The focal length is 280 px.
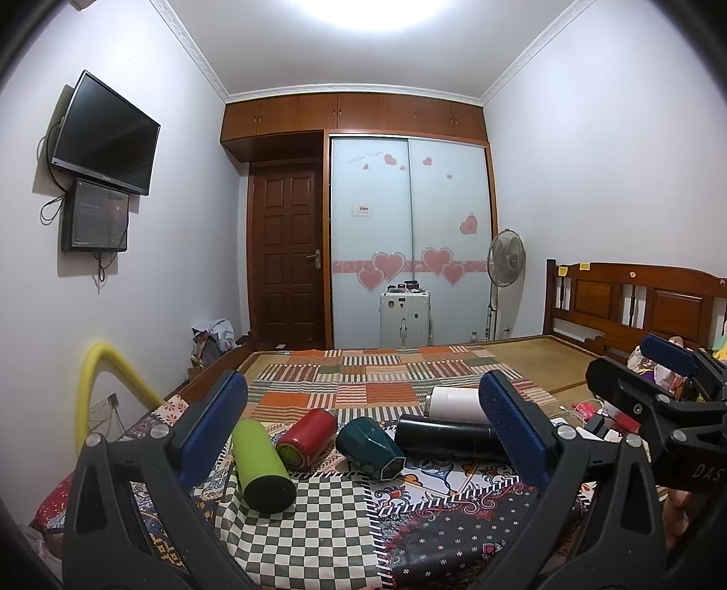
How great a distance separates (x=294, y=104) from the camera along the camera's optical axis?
2.082 meters

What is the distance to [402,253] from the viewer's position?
2.325 m

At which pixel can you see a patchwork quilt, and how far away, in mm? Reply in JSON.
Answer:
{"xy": [363, 381], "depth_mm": 1112}

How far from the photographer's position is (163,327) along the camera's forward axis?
1.385 meters

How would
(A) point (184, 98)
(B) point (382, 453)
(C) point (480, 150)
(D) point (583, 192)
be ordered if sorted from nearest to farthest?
(B) point (382, 453) < (D) point (583, 192) < (A) point (184, 98) < (C) point (480, 150)

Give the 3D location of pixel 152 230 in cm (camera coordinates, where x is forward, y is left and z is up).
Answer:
(126.6, 124.3, 36.1)

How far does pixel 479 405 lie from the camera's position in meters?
0.384

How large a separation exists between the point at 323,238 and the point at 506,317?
170.9 cm

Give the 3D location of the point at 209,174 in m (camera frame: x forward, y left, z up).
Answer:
(1.968, 1.321, 1.005)

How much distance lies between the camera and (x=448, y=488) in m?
0.285

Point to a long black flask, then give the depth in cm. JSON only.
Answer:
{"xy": [445, 438], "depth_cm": 33.9}

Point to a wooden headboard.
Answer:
(636, 299)

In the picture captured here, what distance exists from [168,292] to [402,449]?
1732 mm

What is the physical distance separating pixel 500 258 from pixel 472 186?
2.834 ft

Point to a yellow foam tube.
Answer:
(85, 380)

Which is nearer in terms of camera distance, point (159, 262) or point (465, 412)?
point (465, 412)

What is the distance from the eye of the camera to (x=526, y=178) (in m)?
1.756

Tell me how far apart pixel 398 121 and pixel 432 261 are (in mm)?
1310

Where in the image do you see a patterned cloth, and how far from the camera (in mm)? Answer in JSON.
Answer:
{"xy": [317, 521], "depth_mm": 237}

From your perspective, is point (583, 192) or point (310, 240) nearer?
point (583, 192)

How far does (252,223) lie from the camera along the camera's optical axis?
279.2 cm

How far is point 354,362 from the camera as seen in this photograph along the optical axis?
4.387 feet
